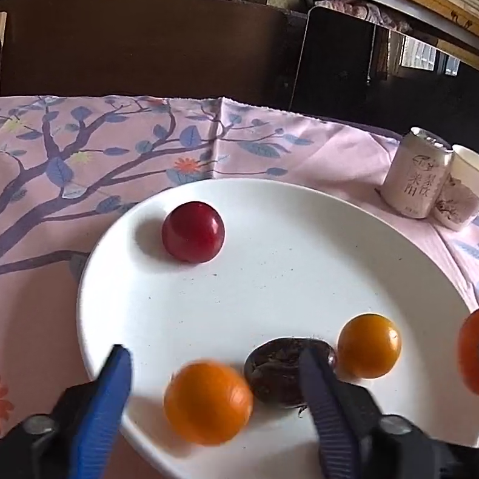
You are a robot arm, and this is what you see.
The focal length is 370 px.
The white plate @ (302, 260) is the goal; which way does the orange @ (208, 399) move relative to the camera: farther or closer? Farther.
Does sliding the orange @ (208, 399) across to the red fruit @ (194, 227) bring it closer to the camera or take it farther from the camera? Farther.
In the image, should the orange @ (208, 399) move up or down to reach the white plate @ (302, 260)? Up.
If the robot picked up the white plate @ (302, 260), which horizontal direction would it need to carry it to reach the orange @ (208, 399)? Left.
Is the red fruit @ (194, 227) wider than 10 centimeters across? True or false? False.
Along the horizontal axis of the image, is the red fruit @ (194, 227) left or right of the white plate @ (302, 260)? Left.
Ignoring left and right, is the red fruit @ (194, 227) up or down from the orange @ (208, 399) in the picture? Up.
